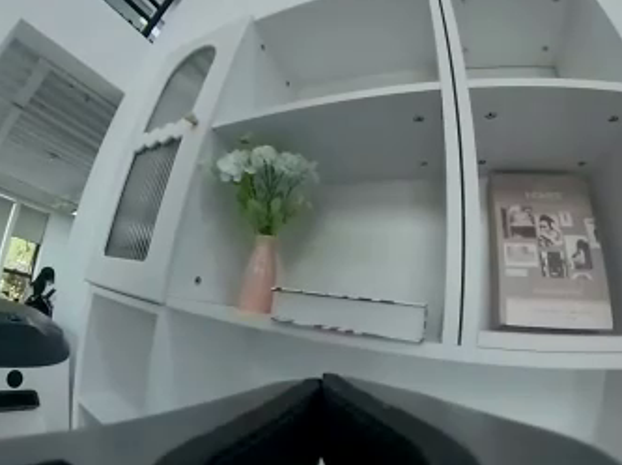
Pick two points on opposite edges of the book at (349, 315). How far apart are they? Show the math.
Actual size ≈ 15.9 cm
Edges: (273, 307), (424, 324)
Size in pixels = √((424 - 273)² + (324 - 307)²) = 152 px
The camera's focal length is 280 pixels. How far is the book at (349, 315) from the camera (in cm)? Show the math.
Depth = focal length × actual size / size in pixels = 280 × 15.9 / 152 = 29.3 cm
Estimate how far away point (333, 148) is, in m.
0.48
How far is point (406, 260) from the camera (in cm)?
50.8
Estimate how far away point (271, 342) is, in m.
0.57
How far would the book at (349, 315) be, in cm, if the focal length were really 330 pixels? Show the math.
Depth = focal length × actual size / size in pixels = 330 × 15.9 / 152 = 34.5 cm
